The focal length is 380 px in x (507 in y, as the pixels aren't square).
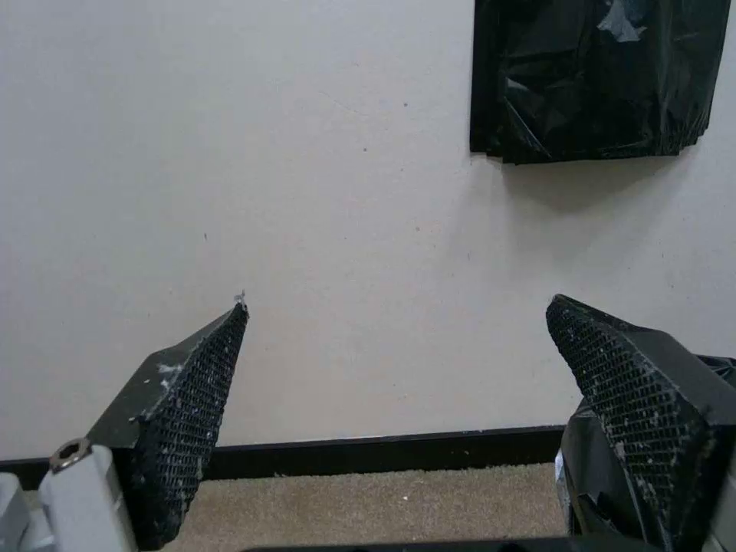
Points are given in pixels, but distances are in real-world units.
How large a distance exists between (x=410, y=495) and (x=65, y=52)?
0.710 metres

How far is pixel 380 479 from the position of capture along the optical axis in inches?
25.99

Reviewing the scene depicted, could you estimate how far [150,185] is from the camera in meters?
0.563

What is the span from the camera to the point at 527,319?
1.950 ft

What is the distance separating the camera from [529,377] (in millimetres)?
617

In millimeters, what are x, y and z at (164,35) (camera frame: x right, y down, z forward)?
(-272, -246, 497)

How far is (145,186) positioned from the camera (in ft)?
1.844

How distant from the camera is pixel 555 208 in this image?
0.550 meters

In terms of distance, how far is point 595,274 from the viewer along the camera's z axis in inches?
22.42

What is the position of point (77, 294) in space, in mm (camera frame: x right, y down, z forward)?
(-468, 18, 599)

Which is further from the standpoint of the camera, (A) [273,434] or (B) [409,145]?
(A) [273,434]

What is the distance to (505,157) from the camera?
528 millimetres

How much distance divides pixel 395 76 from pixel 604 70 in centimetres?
25.8

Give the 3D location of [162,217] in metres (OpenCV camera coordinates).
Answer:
(-0.317, -0.072, 0.578)

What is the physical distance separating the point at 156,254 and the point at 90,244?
3.81 inches

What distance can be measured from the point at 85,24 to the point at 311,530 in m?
0.634

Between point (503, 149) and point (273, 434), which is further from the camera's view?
point (273, 434)

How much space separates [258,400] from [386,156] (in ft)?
1.239

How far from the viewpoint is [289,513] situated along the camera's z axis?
0.624 metres

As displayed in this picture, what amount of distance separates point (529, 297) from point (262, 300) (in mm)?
425
